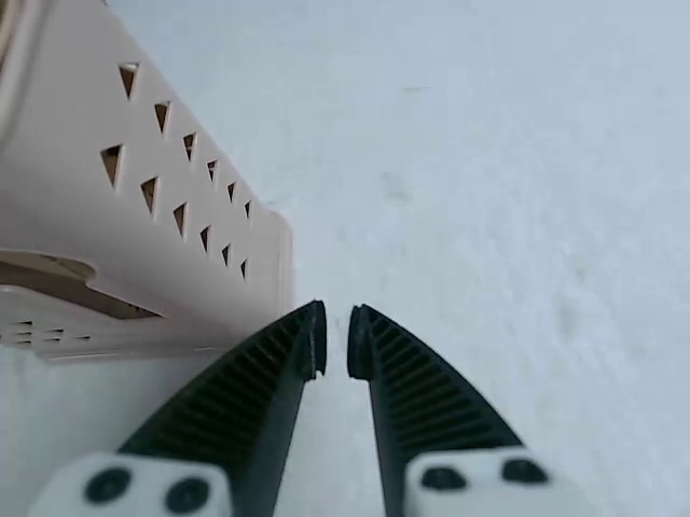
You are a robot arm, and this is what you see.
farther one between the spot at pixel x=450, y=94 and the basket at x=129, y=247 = spot at pixel x=450, y=94
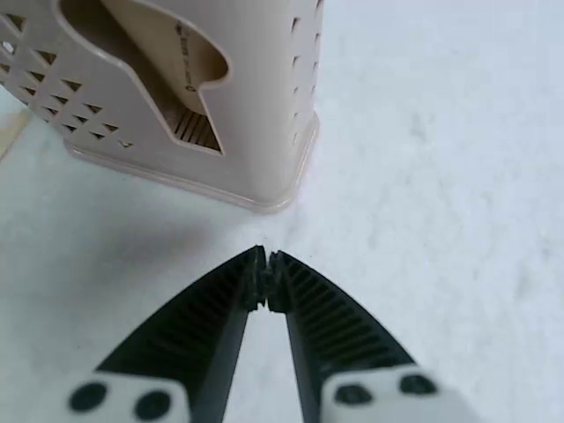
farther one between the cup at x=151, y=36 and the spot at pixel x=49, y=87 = spot at pixel x=49, y=87
